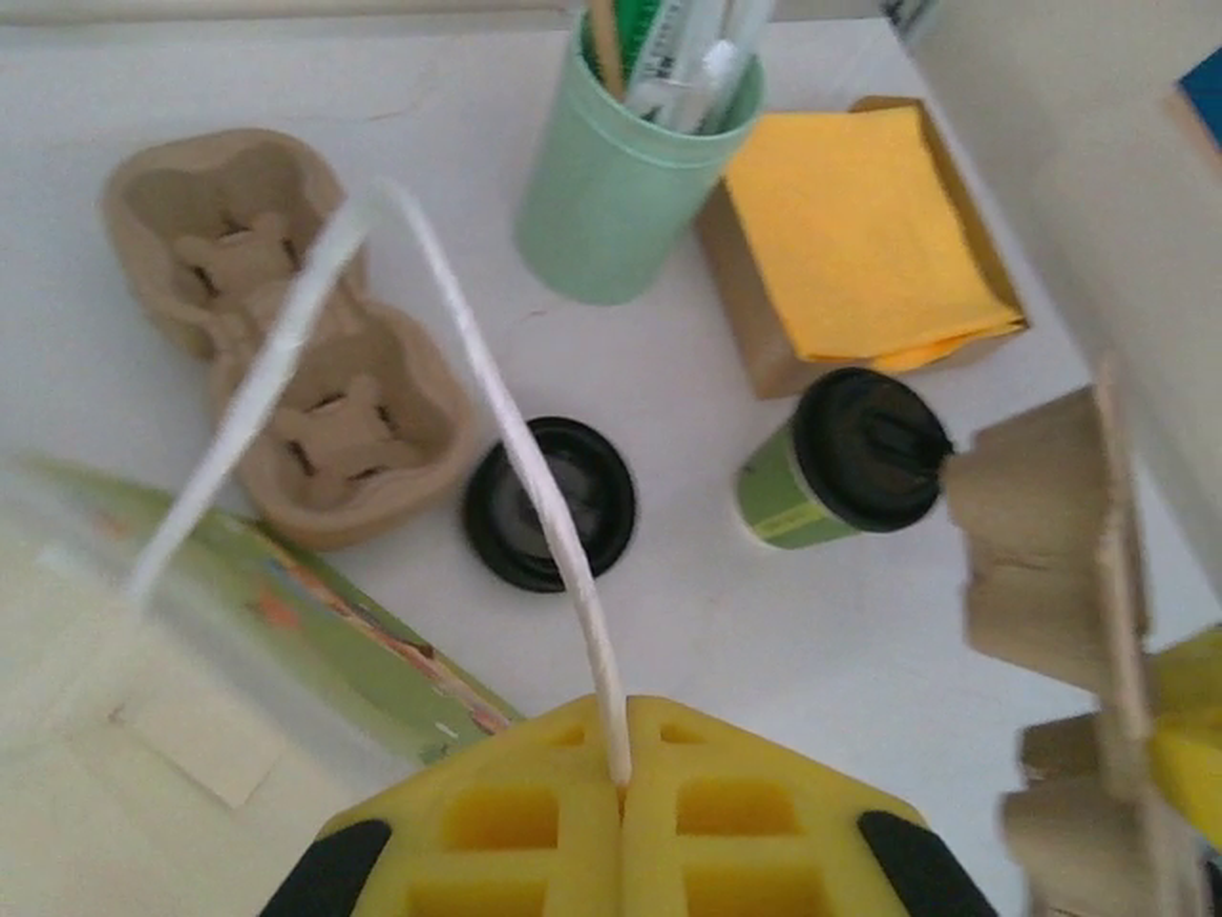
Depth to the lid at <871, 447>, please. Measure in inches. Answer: Somewhere near 14.6in.
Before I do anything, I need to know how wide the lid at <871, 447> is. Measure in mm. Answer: Around 83mm across.
